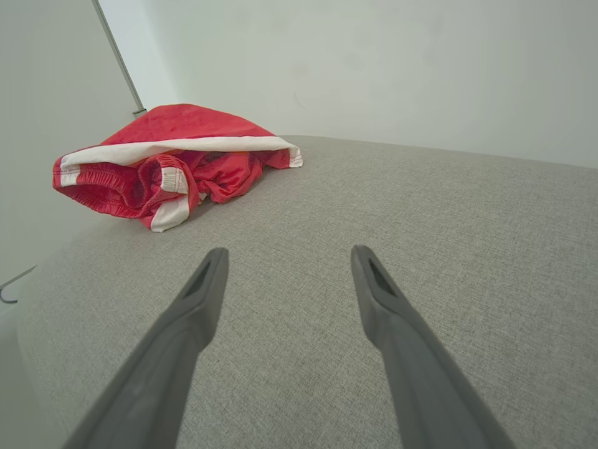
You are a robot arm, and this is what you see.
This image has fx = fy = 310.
Point (365,295) — depth?
A: 4.3 centimeters
B: 8.9 centimeters
-> B
What's the distance to point (487,391) from the camera position?
A: 25.6 centimeters
B: 14.2 centimeters
-> B
Estimate the distance from the camera to point (144,357).
A: 31.3 centimeters
B: 14.3 centimeters
C: 6.5 centimeters
D: 3.0 centimeters
-> C
Need depth of point (354,154) from the camera.
A: 80.3 centimeters
B: 41.4 centimeters
-> B
